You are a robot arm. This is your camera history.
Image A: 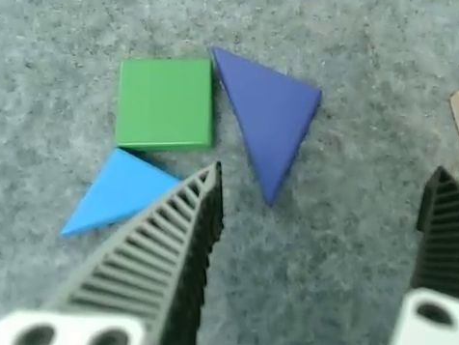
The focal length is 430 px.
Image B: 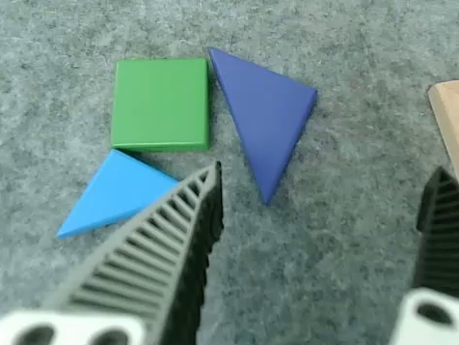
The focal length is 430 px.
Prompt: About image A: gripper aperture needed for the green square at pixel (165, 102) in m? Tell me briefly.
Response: I'd put it at 0.036 m.

